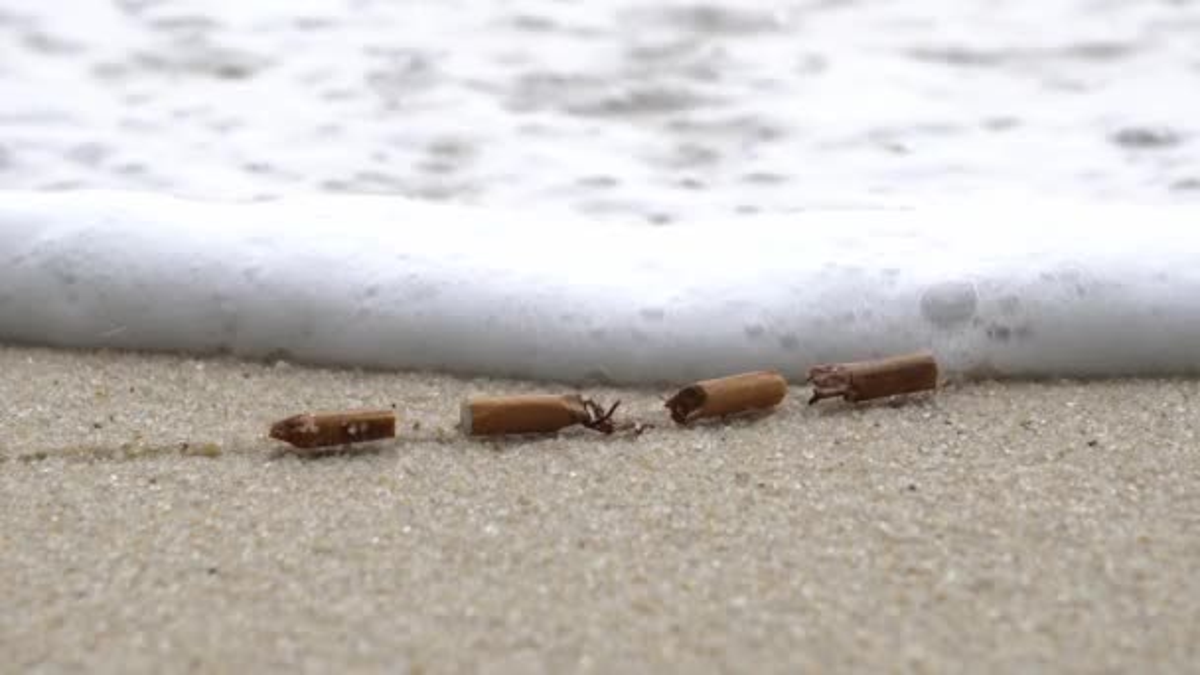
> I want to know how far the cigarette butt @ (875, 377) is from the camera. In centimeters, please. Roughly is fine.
51 cm.
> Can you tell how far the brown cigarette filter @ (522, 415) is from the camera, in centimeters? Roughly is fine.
I'd say 49 cm.
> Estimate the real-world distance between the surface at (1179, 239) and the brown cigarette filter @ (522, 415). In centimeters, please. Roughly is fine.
About 17 cm, straight-line.
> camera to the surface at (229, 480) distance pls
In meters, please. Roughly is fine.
The camera is 0.47 m from the surface at (229, 480).
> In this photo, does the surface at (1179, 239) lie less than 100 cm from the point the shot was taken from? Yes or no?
Yes.
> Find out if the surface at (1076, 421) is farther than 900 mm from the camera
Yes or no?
No.
